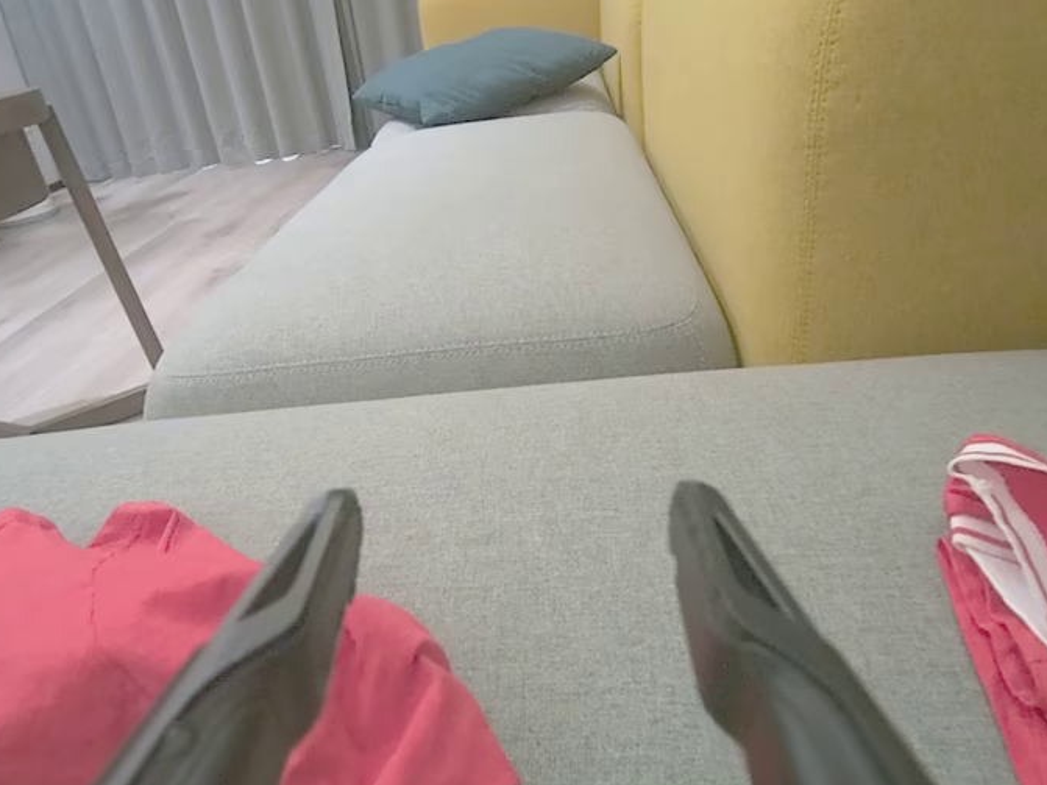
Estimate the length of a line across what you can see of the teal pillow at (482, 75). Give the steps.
Physical size ≈ 52.0 cm
Opposite edges: (378, 108), (597, 41)
Size in the image = sqrt((597 - 378)^2 + (108 - 41)^2) = 229 px
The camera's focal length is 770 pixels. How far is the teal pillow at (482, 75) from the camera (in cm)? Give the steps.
Distance from the camera = focal length * physical size / size in the image = 770 * 52.0 / 229 = 174.8 cm
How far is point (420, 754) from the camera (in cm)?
22.0
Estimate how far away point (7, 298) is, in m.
2.251
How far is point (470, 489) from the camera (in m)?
0.393
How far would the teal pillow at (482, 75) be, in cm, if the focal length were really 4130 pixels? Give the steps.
Distance from the camera = focal length * physical size / size in the image = 4130 * 52.0 / 229 = 937.8 cm
